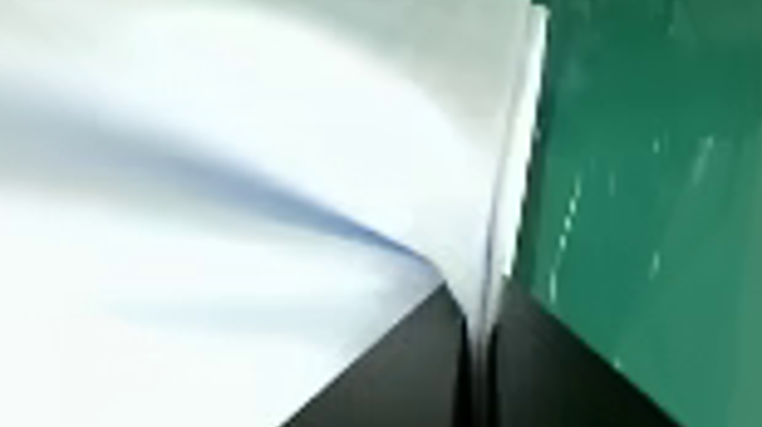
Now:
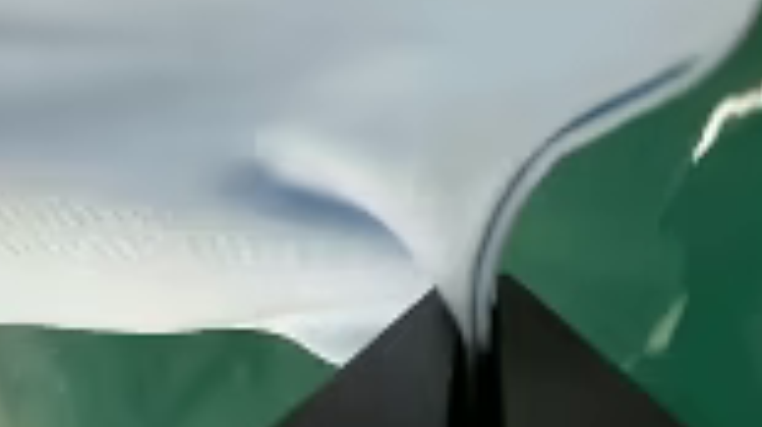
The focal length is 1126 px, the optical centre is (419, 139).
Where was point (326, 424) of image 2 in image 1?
on the gripper
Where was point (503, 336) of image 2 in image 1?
on the gripper
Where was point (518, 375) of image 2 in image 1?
on the gripper
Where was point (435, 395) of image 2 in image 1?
on the gripper
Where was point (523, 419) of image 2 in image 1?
on the gripper
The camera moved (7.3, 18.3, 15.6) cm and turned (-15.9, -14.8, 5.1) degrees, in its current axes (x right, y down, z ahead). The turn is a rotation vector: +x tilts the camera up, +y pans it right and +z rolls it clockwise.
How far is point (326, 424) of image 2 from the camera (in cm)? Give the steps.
Same point in image 1: it moves with the camera, so can't triangulate
Depth by eye ≈ 11.7 cm
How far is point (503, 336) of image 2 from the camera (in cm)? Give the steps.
Same point in image 1: it moves with the camera, so can't triangulate
Depth by eye ≈ 14.6 cm
